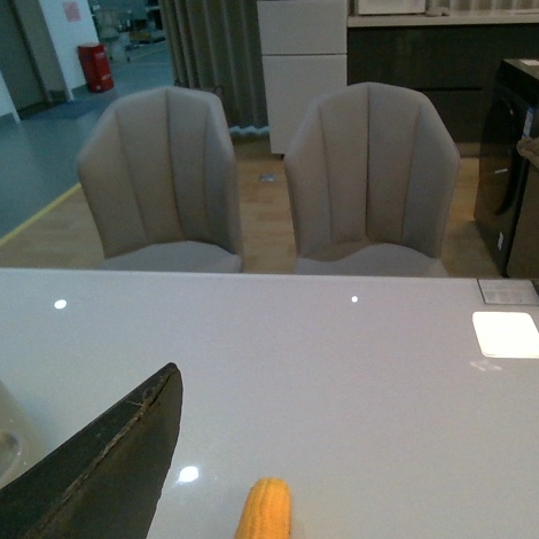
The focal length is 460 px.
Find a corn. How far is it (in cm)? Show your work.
Pixel: (263, 515)
Endpoints: (242, 513), (291, 515)
Span in pixels = sqrt((291 - 242)**2 + (515 - 513)**2) = 49 px
True span ~ 4.0 cm
Depth = focal length * true span / span in pixels = 460 * 4.0 / 49 = 37.6 cm
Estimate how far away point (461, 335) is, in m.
0.658
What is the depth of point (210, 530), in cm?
40.4
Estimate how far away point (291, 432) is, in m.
0.512
